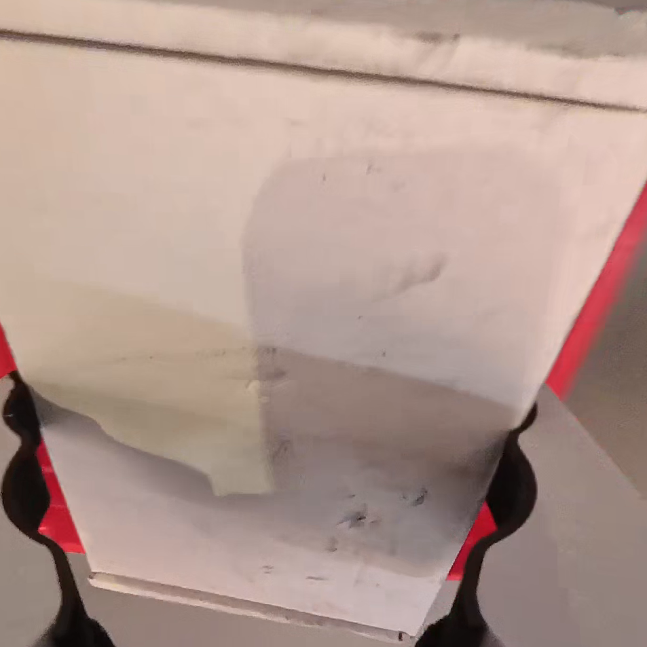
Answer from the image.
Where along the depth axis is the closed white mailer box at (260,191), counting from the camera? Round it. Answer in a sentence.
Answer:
From the lens, the closed white mailer box at (260,191) is about 0.09 meters away.
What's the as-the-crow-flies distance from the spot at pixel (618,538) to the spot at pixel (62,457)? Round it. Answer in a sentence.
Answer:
From the spot at pixel (618,538) to the spot at pixel (62,457) it is 0.12 meters.
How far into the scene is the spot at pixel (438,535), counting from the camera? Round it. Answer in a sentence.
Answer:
The estimated depth of the spot at pixel (438,535) from the camera is 0.13 meters.
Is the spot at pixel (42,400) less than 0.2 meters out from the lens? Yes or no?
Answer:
Yes.
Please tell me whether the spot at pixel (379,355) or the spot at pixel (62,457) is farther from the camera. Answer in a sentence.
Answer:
As for the spot at pixel (379,355) and the spot at pixel (62,457), the farther away is the spot at pixel (62,457).
